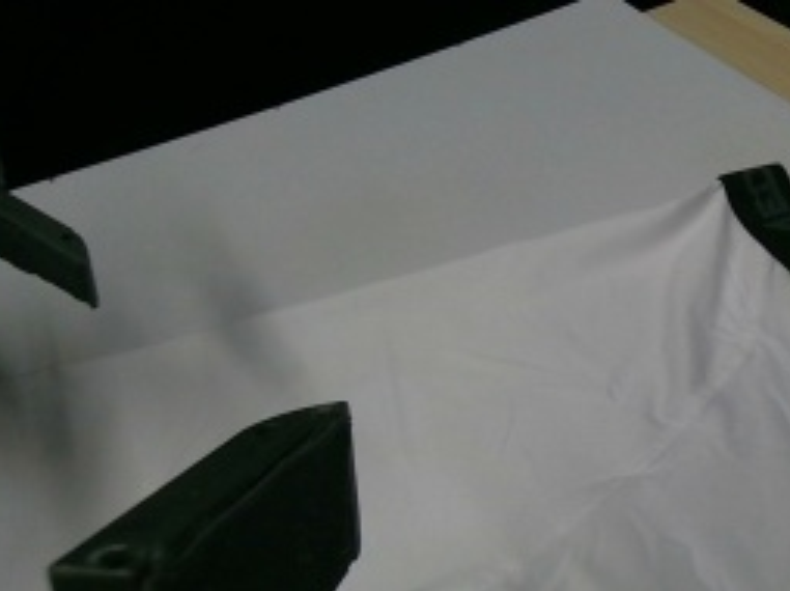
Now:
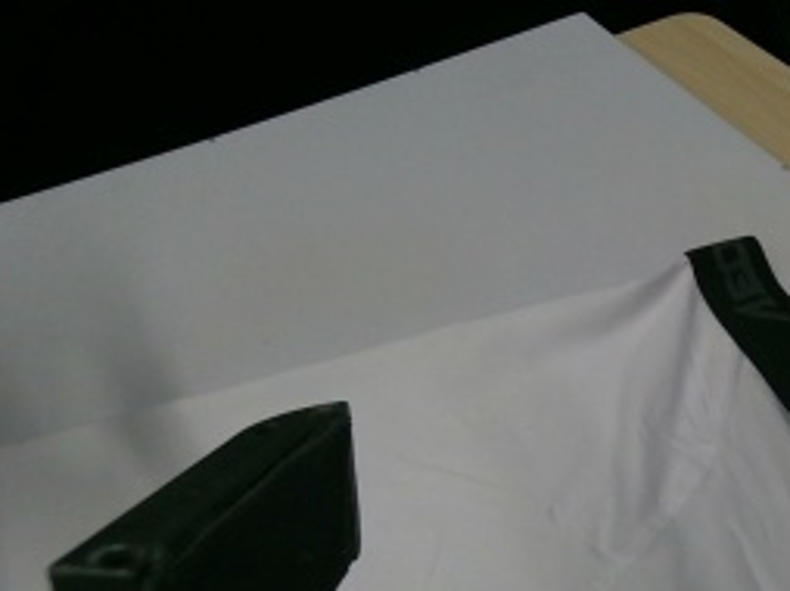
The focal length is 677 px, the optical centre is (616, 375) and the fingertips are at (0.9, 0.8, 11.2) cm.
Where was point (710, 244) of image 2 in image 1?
[741, 170]
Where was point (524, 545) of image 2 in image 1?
[586, 417]
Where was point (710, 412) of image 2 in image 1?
[747, 306]
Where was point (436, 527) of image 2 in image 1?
[506, 406]
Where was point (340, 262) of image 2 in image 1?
[401, 200]
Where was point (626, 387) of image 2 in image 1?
[670, 289]
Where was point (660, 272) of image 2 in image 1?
[696, 194]
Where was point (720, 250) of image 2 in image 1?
[749, 175]
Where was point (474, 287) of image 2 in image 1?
[523, 215]
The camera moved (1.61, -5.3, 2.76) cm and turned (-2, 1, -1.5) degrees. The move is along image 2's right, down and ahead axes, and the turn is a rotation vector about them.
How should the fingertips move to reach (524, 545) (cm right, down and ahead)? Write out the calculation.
Same point in image 1: (586, 417)
Lens distortion: small
Corrected for the turn = (586, 417) rotated by (2, -1, 1.5) degrees = (573, 392)
Shift in y = 392 - 545 = -153 px
Pixels from centre = 392 - 375 = 17 px
Depth = (focal length * move down - pixels from centre * move ahead) / shift = (677 * (-5.3) - 17 * 2.76) / (-153) = (-3588.1 - 46.92) / (-153) = -3635.02 / (-153) = 23.8 cm
Right of the camera = (x - centre x) * depth / focal length = (524 - 616) * 23.8 / 677 = -3.2 cm
Down from the camera = (y - centre y) * depth / focal length = (545 - 375) * 23.8 / 677 = 6.0 cm
Offset = (right, down, depth) - fingertips = (-3.2, 6.0, 23.8) - (0.9, 0.8, 11.2) = (-4.1, 5.2, 12.6) cm
Is that point where the fingertips would close? no
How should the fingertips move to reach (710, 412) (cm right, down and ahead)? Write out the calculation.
Same point in image 1: (747, 306)
Lens distortion: small
Corrected for the turn = (747, 306) rotated by (2, -1, 1.5) degrees = (737, 286)
Shift in y = 286 - 412 = -126 px
Pixels from centre = 286 - 375 = -89 px
Depth = (focal length * move down - pixels from centre * move ahead) / shift = (677 * (-5.3) - (-89) * 2.76) / (-126) = (-3588.1 - (-245.64)) / (-126) = -3342.46 / (-126) = 26.5 cm
Right of the camera = (x - centre x) * depth / focal length = (710 - 616) * 26.5 / 677 = 3.7 cm
Down from the camera = (y - centre y) * depth / focal length = (412 - 375) * 26.5 / 677 = 1.4 cm
Offset = (right, down, depth) - fingertips = (3.7, 1.4, 26.5) - (0.9, 0.8, 11.2) = (2.8, 0.6, 15.3) cm
Is that point where the fingertips would close? no
